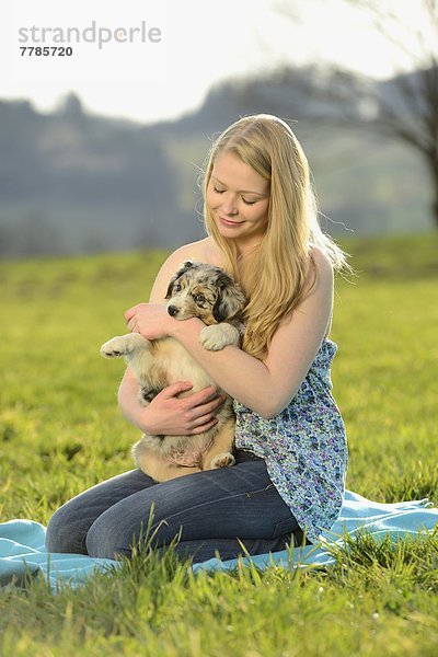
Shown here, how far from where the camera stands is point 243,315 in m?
3.79

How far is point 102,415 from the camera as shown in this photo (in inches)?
316

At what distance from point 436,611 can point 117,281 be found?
21.4 meters

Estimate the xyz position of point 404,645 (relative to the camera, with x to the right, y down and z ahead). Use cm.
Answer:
(52, 89, 254)

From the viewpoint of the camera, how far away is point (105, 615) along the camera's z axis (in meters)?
2.87

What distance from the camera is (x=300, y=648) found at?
8.36 ft

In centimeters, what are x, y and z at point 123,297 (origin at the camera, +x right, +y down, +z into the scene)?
(-224, -73, 2108)

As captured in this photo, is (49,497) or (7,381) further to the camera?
(7,381)

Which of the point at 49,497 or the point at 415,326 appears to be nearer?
the point at 49,497

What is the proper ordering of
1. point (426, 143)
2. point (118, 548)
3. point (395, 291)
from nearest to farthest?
1. point (118, 548)
2. point (395, 291)
3. point (426, 143)

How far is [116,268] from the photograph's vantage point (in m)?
25.5

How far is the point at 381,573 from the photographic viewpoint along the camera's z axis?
3328mm

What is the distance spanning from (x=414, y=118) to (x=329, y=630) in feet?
85.0

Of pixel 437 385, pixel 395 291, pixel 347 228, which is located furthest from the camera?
pixel 395 291

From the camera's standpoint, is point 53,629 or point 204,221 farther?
point 204,221

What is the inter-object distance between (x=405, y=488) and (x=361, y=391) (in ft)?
12.7

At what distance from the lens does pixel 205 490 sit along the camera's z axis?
3.58 meters

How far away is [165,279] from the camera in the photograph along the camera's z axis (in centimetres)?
415

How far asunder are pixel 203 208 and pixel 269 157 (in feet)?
1.92

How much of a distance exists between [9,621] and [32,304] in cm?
1815

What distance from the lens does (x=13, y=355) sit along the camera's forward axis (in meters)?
12.2

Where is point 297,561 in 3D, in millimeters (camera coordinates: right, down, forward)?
(307, 913, 3539)

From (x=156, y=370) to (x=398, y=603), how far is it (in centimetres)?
147
